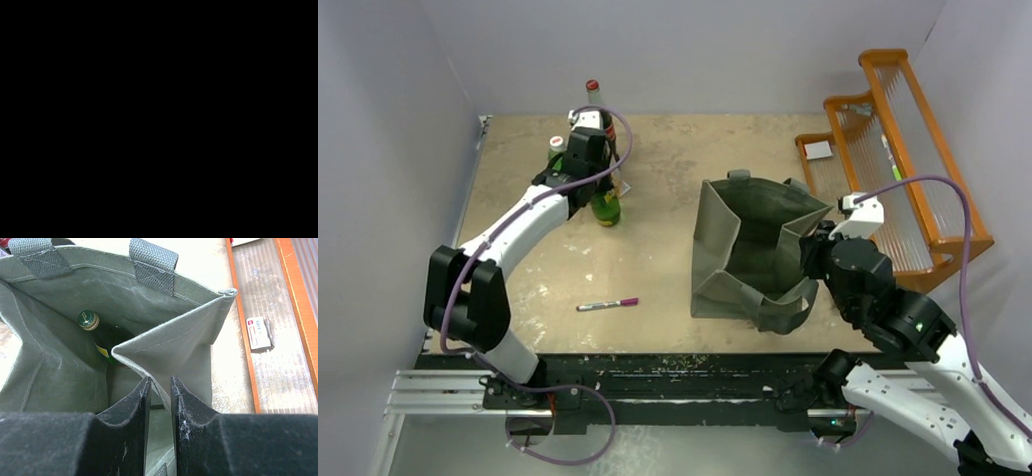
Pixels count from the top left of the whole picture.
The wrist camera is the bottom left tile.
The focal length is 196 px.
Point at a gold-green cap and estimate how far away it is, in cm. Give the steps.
Pixel: (89, 320)
Edge pixels: (79, 314), (97, 326)
Span in the image = √((97 - 79)² + (326 - 314)²) = 22 px
True span ≈ 3.0 cm
Depth = focal length × true span / span in the image = 196 × 3.0 / 22 = 26.7 cm
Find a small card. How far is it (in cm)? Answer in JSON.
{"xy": [258, 332], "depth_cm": 39.7}
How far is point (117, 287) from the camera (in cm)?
23.2
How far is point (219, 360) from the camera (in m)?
0.417
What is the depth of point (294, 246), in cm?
29.2
